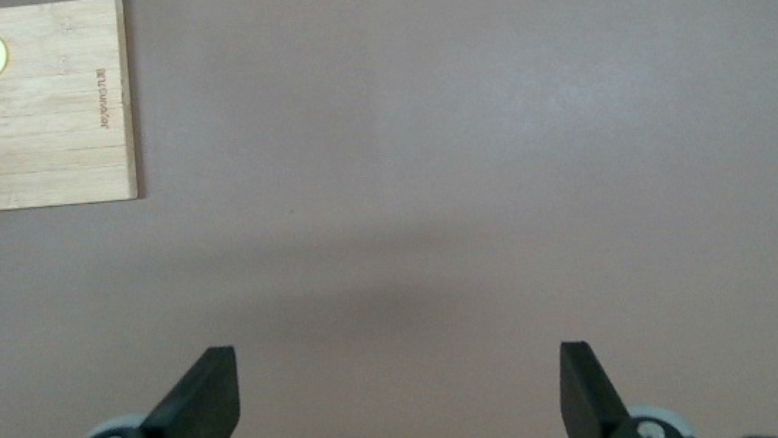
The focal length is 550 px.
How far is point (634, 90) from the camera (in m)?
0.610
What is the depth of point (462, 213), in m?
0.623
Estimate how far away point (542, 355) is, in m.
0.614
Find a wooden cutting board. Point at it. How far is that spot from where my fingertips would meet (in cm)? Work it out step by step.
Where the fingertips would meet: pixel (402, 350), depth ~ 16.4 cm
Wooden cutting board: pixel (55, 109), depth ~ 64.0 cm
Forward = object depth - fingertip depth = 64.0 - 16.4 = 47.6 cm
Right of the fingertips ~ -44.0 cm
Down from the fingertips ~ -10.8 cm
Straight-line distance = sqrt(forward**2 + right**2 + down**2) = sqrt(47.6**2 + (-44.0)**2 + (-10.8)**2) = 65.7 cm
